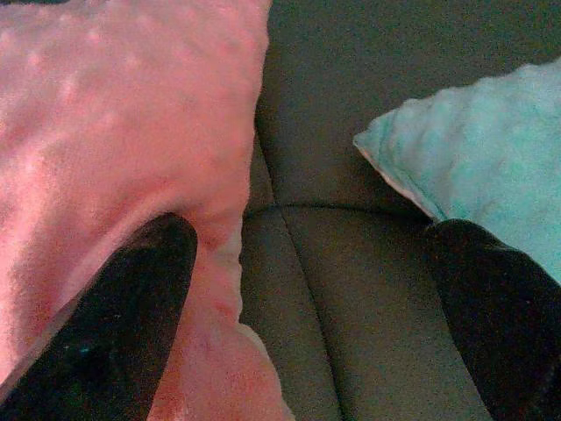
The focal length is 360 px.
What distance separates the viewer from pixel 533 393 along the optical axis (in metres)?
0.062

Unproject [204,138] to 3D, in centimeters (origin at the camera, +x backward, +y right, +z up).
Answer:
(-12.1, -2.6, 2.3)

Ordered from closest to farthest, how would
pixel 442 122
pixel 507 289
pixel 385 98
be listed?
pixel 507 289, pixel 442 122, pixel 385 98

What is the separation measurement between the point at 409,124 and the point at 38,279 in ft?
0.640

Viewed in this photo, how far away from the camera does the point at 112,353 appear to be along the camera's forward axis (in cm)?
5.8

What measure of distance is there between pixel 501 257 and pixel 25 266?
4.15 inches

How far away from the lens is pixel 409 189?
20.0 centimetres

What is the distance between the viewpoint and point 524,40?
30.7cm

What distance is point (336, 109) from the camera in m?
0.267

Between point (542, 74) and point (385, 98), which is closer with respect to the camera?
point (542, 74)

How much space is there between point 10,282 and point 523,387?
0.355ft

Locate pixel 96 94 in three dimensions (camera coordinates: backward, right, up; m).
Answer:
(-0.104, -0.054, 0.033)

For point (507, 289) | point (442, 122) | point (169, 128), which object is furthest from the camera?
point (442, 122)

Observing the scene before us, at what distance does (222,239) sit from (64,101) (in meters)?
0.065

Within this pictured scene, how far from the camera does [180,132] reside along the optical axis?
113mm

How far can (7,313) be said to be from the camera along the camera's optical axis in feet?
0.249

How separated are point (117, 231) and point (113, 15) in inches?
3.42

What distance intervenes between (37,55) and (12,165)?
0.138 feet

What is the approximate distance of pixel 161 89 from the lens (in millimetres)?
118

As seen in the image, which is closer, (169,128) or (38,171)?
(38,171)

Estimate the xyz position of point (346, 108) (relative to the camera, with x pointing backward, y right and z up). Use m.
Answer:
(-0.267, 0.050, 0.074)

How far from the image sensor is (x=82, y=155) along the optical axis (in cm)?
9.1

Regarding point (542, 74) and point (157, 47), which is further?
point (542, 74)
